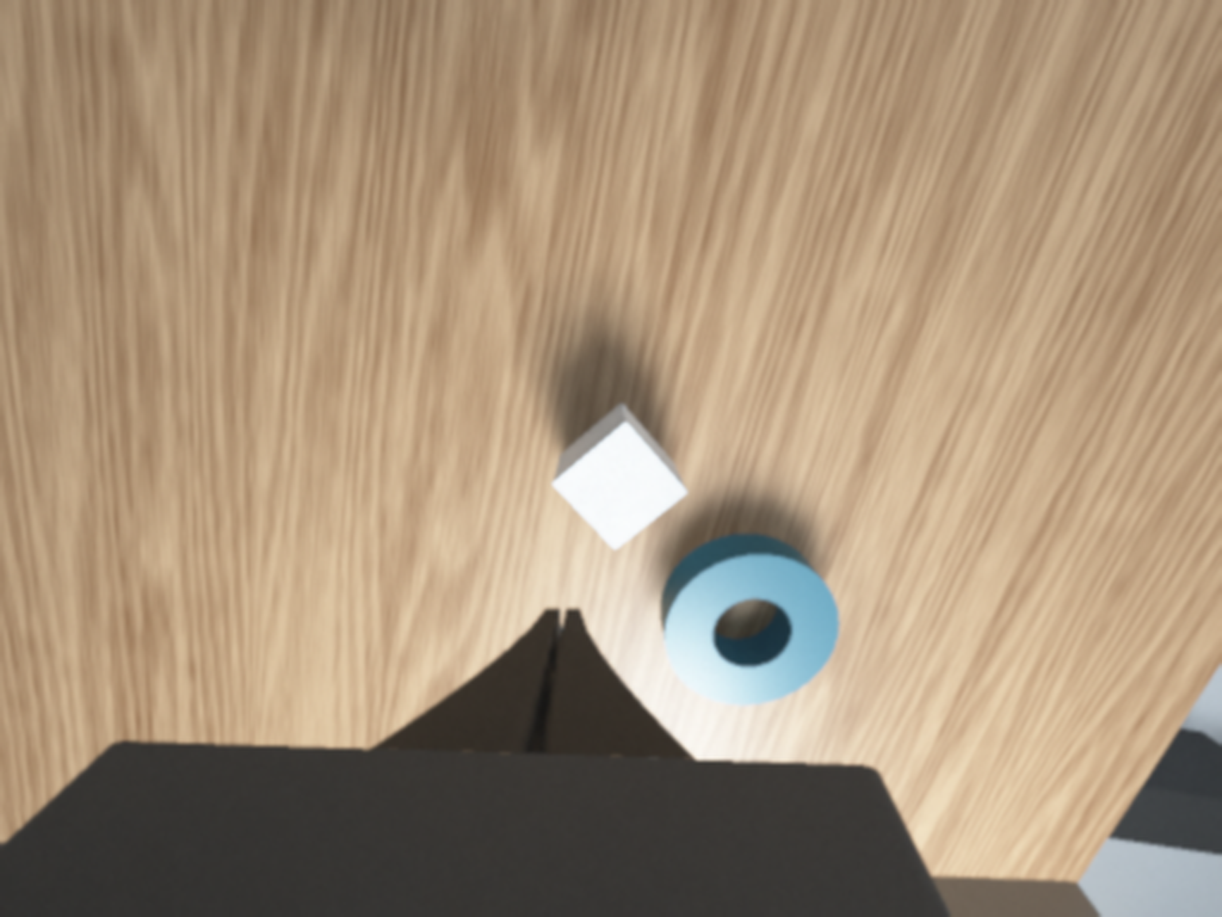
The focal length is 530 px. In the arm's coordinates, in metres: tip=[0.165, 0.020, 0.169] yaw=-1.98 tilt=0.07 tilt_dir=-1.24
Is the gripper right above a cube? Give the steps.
Cube: at (619, 476)
Going straight down, the gripper lands at: (579, 486)
Gap right in the image ~ 0.014 m
Gap up in the image ~ 0.004 m
Image right, in the arm's axes = (cos(yaw), sin(yaw)) = (cos(-1.98), sin(-1.98)) = (-0.398, -0.917)
Image up, in the arm's axes = (-sin(yaw), cos(yaw)) = (0.917, -0.398)
Move = gap right * image right + gap up * image up = 0.014 * (-0.398, -0.917) + 0.004 * (0.917, -0.398) = (-0.002, -0.014) m
New position = tip + move = (0.165, 0.020) + (-0.002, -0.014) = (0.163, 0.006) m
Length of the move = sqrt((-0.002)**2 + (-0.014)**2) = 0.014 m
Lined up (within 0.02 m)? 0.014 < 0.02, so yes
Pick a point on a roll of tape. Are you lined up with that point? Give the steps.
Roll of tape: at (762, 653)
Going straight down, the gripper lands at: (579, 486)
Gap right in the image ~ 0.075 m
Gap up in the image ~ -0.081 m
Image right, in the arm's axes = (cos(yaw), sin(yaw)) = (cos(-1.98), sin(-1.98)) = (-0.398, -0.917)
Image up, in the arm's axes = (-sin(yaw), cos(yaw)) = (0.917, -0.398)
Move = gap right * image right + gap up * image up = 0.075 * (-0.398, -0.917) + (-0.081) * (0.917, -0.398) = (-0.104, -0.037) m
New position = tip + move = (0.165, 0.020) + (-0.104, -0.037) = (0.061, -0.017) m
Length of the move = sqrt((-0.104)**2 + (-0.037)**2) = 0.110 m
Lined up (within 0.02 m)? 0.110 >= 0.02, so no
